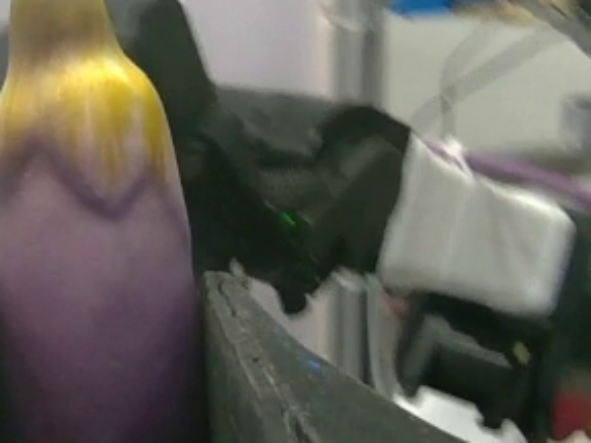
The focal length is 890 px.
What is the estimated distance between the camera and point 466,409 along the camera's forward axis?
0.505m

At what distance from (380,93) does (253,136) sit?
1.359 ft

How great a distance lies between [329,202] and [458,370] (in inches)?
9.64

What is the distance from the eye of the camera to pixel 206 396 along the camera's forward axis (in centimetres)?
13.0

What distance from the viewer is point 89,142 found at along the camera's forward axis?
0.400ft

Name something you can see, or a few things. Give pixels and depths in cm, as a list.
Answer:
- eggplant (91, 296): 12.1 cm

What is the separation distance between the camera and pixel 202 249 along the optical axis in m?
0.274

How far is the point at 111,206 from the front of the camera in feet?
0.402

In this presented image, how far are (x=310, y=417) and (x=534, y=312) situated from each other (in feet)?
1.341

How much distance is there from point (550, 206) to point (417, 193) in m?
0.139

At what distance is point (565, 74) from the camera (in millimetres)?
1553

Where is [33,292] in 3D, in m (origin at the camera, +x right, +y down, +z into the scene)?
(-0.037, 0.010, 0.121)

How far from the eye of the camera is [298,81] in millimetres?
679

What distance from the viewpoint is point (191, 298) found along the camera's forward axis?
13.2 cm

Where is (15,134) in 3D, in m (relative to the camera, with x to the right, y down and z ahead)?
(-0.040, -0.013, 0.123)
